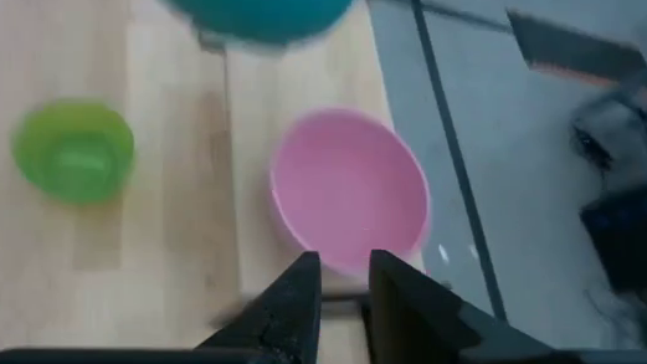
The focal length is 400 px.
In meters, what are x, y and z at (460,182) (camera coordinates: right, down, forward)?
(0.629, 0.002, 1.902)

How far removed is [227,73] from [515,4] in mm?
2977

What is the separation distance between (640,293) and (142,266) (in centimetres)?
233.4

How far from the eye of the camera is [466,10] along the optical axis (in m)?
2.54

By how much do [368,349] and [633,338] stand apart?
2.08m

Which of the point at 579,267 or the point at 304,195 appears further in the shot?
the point at 579,267

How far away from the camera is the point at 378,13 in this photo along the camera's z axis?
216.5cm

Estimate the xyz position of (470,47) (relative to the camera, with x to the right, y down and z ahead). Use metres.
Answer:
(0.837, -0.766, 2.390)

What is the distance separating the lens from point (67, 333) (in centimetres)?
38.7

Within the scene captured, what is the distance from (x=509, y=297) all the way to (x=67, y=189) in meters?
1.77

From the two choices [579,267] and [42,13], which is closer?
[42,13]

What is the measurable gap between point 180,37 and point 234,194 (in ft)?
1.09

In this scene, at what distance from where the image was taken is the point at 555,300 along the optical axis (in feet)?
6.06

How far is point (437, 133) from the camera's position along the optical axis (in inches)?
77.66

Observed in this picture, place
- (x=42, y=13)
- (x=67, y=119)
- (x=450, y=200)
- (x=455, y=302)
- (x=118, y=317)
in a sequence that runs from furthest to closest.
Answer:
(x=450, y=200)
(x=42, y=13)
(x=67, y=119)
(x=118, y=317)
(x=455, y=302)

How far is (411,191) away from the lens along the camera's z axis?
0.37 m

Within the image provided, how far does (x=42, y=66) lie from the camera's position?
0.48m

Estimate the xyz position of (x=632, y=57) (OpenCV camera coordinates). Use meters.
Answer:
(2.333, -0.935, 3.208)

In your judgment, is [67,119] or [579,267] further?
[579,267]

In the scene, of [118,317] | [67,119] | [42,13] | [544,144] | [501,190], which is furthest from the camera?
[544,144]

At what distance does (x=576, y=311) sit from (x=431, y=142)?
1.02 m

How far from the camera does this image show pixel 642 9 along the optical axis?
3.64m

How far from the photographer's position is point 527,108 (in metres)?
2.37
